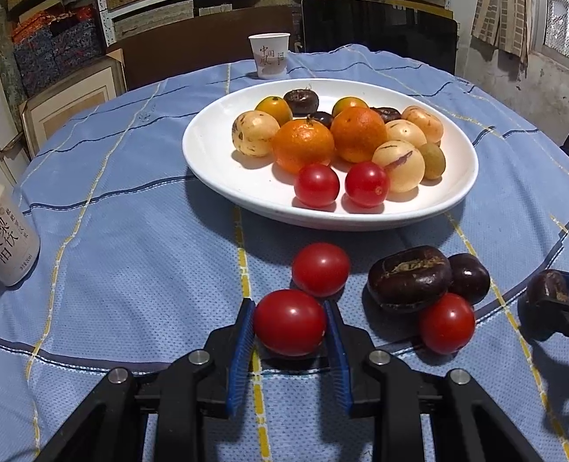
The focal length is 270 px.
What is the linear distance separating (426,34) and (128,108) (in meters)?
1.57

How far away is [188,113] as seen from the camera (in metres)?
0.34

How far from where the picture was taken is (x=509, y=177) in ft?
0.67

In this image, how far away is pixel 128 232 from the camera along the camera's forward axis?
18.5 centimetres

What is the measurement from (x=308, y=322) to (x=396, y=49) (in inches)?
61.48

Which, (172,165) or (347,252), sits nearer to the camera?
(347,252)

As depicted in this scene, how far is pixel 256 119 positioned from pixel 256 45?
11.89 inches

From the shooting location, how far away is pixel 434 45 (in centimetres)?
113.6

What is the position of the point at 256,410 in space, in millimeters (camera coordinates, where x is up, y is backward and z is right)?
(-81, -103, -13)

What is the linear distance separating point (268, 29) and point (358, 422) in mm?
1403

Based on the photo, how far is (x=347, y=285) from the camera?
14.9 cm

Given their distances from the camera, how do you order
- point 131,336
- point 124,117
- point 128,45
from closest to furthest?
point 131,336 → point 124,117 → point 128,45

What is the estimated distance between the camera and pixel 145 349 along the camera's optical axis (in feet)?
0.41

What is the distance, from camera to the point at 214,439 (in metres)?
0.09

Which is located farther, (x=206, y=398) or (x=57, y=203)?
(x=57, y=203)

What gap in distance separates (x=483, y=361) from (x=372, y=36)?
146.7cm

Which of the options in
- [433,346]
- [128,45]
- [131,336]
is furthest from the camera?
[128,45]

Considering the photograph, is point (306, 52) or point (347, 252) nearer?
point (347, 252)

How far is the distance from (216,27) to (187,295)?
51.22 inches

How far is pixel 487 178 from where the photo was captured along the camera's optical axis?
0.698 feet

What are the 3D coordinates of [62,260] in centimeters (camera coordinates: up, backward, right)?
(-2.2, -16.7, -18.4)

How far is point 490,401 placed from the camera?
0.155ft

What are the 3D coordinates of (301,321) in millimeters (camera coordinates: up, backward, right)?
(-36, -103, 7)
